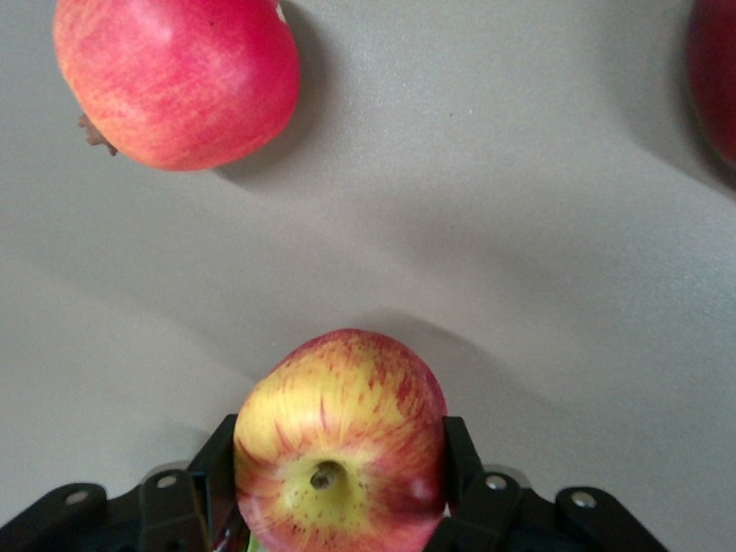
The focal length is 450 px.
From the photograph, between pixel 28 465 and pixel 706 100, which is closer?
pixel 706 100

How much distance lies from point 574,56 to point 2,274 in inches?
11.89

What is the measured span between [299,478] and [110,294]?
0.167 m

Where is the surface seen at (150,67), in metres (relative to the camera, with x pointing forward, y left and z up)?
(0.129, 0.065, 0.062)

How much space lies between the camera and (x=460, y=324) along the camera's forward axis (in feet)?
0.658

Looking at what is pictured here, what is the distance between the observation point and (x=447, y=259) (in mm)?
195

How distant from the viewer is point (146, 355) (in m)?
0.239

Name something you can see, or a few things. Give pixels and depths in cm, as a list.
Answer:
- larger pinkish-red fruit (175, 77): 13.1 cm

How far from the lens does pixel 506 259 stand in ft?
0.623

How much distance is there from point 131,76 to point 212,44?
26 millimetres

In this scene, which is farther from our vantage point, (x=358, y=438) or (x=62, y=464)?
(x=62, y=464)

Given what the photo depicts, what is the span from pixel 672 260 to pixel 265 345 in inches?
7.26

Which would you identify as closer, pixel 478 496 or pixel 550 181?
pixel 478 496

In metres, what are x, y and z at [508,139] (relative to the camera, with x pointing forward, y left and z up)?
(0.179, -0.055, 0.057)

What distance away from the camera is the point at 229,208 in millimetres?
209

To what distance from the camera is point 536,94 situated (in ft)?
0.567

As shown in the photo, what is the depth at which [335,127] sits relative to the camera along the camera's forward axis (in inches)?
7.52

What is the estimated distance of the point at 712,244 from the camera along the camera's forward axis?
17.4 centimetres
